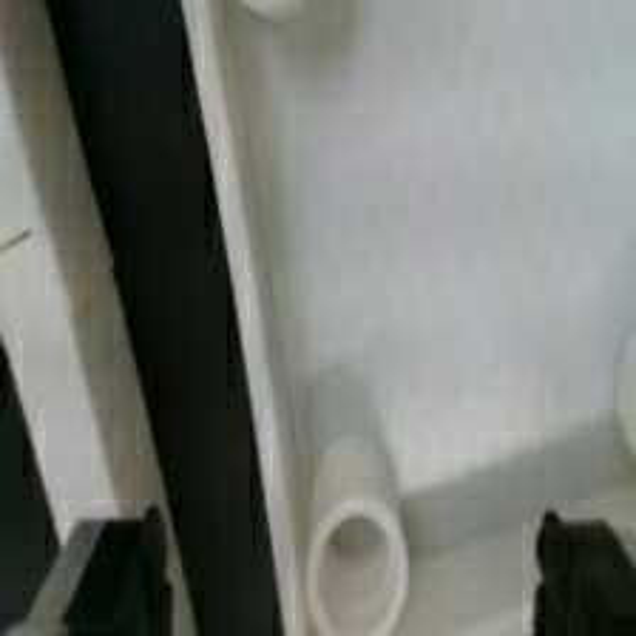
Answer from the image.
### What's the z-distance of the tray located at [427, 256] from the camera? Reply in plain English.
15.7 cm from the camera.

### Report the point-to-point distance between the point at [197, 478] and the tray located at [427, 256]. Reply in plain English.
It comes to 9.7 cm.

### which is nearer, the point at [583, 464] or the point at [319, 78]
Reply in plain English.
The point at [319, 78], it seems.

